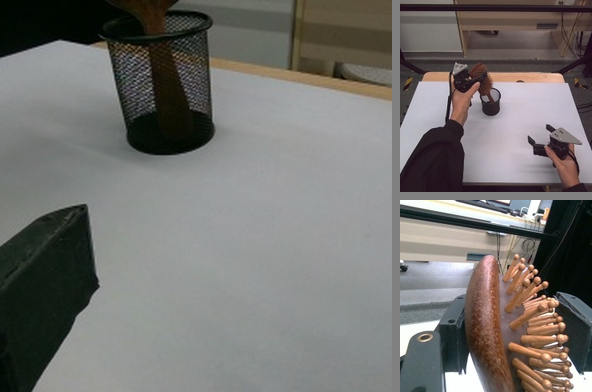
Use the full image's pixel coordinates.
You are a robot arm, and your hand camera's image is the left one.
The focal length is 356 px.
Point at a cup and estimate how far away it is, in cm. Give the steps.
Position in the image: (198, 74)
Opposite edges: (158, 34), (172, 154)
Size in the image = sqrt((172 - 158)**2 + (154 - 34)**2) = 121 px
True size ~ 9.7 cm
Depth = focal length * true size / size in the image = 356 * 9.7 / 121 = 28.5 cm
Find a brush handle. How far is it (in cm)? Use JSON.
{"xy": [165, 90], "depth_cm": 27.8}
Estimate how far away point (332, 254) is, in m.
0.213
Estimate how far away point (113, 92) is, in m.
0.428
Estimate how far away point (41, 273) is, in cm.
6.9
